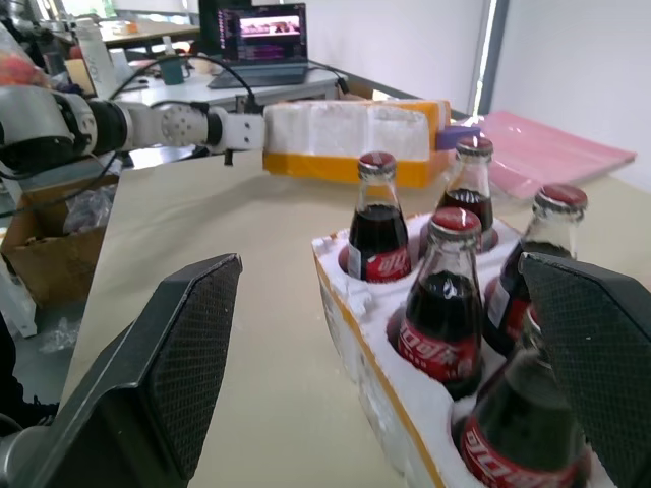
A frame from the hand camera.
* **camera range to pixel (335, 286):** 30.3 centimeters
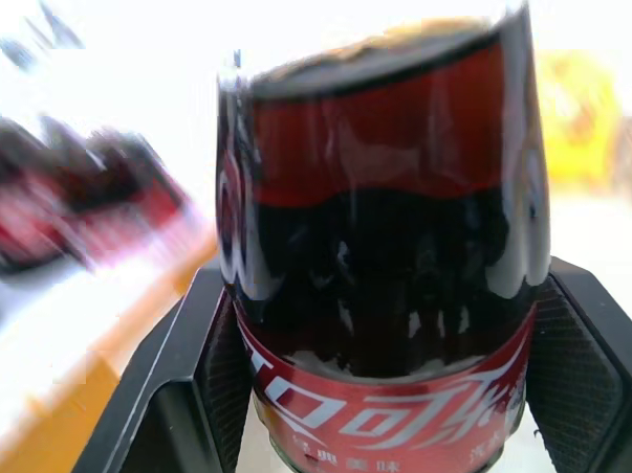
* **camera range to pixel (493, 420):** 6.4 centimeters
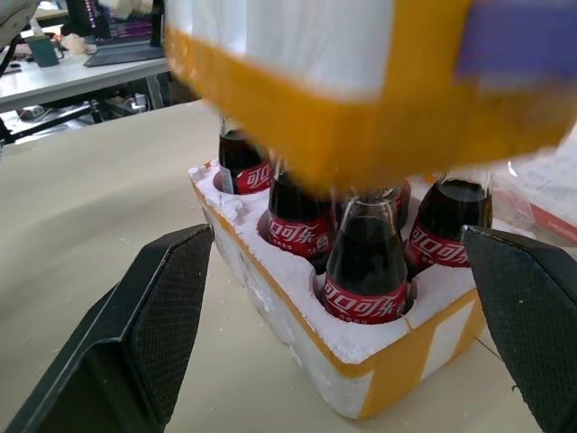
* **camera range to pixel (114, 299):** 6.4 centimeters
